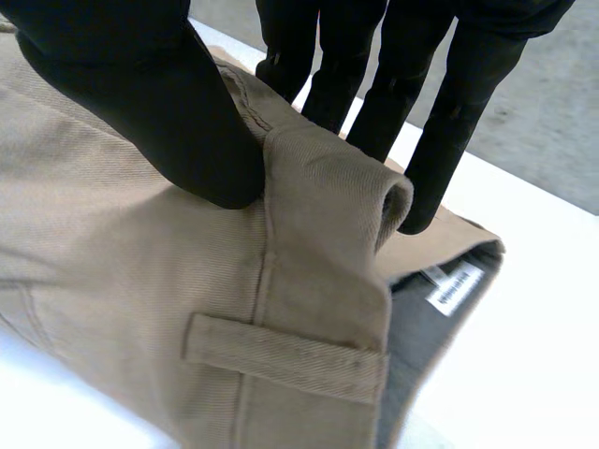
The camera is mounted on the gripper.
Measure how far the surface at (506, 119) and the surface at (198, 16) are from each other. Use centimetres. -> Looks like 70.5 cm.
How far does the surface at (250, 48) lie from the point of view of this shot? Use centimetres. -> Looks like 80.1 cm.
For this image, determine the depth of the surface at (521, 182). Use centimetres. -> Around 56.5 cm.
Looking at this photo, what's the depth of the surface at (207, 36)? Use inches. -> 31.8 in.
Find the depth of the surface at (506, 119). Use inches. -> Roughly 23.2 in from the viewpoint.
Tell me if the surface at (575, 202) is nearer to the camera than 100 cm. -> yes
